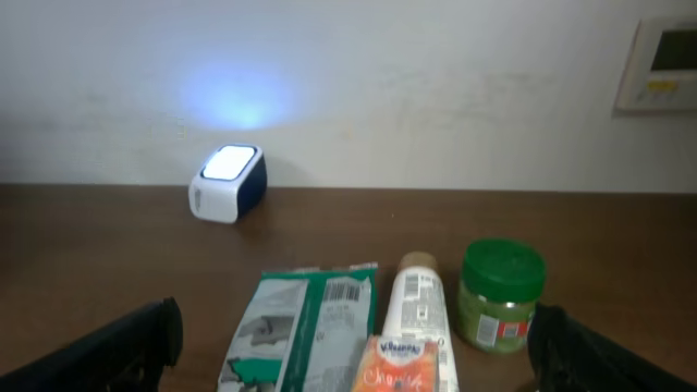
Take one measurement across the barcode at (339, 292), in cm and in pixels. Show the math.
True size ≈ 3.5 cm
Edges: (325, 292), (358, 292)
Size in pixels = 358 - 325 = 33 px
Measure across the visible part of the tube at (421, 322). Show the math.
True size ≈ 5.6 cm
Edges: (383, 329), (446, 319)
Size in pixels = √((446 - 383)² + (329 - 319)²) = 64 px
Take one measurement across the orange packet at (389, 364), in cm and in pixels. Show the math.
True size ≈ 5.4 cm
Edges: (359, 364), (437, 364)
Size in pixels = 437 - 359 = 78 px
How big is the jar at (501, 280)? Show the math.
True size ≈ 9.9 cm
Edges: (488, 350), (510, 240)
Size in pixels = √((510 - 488)² + (350 - 240)²) = 112 px
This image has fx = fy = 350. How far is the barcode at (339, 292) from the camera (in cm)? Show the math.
Distance from the camera = focal length · true size / size in pixels = 350 · 3.5 / 33 = 37.1 cm
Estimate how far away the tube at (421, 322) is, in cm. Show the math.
Distance from the camera = focal length · true size / size in pixels = 350 · 5.6 / 64 = 30.6 cm
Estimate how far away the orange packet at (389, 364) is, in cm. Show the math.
Distance from the camera = focal length · true size / size in pixels = 350 · 5.4 / 78 = 24.2 cm
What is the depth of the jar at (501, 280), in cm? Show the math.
Distance from the camera = focal length · true size / size in pixels = 350 · 9.9 / 112 = 30.9 cm
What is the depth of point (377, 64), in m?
0.553
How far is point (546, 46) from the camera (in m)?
0.514
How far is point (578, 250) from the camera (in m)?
0.451
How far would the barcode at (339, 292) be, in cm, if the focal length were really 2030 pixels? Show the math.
Distance from the camera = focal length · true size / size in pixels = 2030 · 3.5 / 33 = 215.3 cm
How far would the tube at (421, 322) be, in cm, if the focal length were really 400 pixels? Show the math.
Distance from the camera = focal length · true size / size in pixels = 400 · 5.6 / 64 = 35.0 cm
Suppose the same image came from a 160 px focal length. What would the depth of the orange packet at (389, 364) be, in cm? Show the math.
Distance from the camera = focal length · true size / size in pixels = 160 · 5.4 / 78 = 11.1 cm
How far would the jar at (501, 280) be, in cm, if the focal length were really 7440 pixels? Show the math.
Distance from the camera = focal length · true size / size in pixels = 7440 · 9.9 / 112 = 657.6 cm
